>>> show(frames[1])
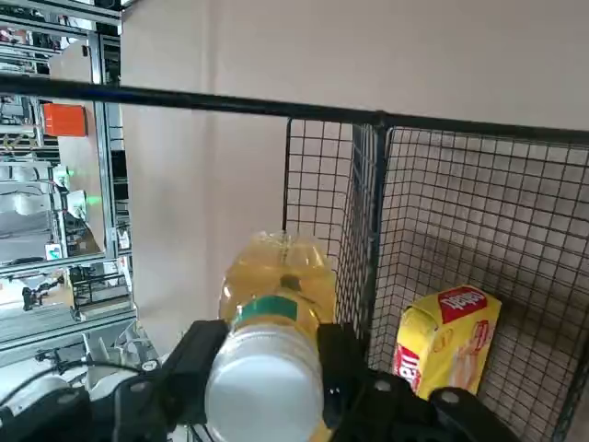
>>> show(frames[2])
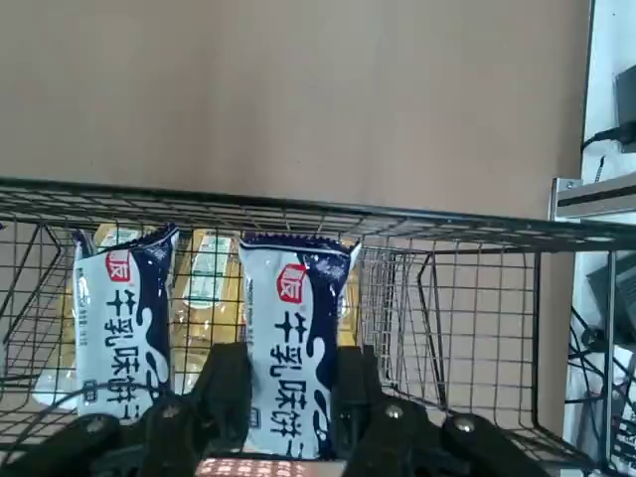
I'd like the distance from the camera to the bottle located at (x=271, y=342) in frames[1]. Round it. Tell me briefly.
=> Close to 11 centimetres.
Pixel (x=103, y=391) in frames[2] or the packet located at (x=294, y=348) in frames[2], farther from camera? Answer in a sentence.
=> Pixel (x=103, y=391) in frames[2] is deeper.
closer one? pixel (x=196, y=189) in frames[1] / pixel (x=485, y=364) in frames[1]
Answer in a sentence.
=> I'd say pixel (x=485, y=364) in frames[1].
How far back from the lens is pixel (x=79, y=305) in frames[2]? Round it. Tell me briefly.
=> 17 centimetres.
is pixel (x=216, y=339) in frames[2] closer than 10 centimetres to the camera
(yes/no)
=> No
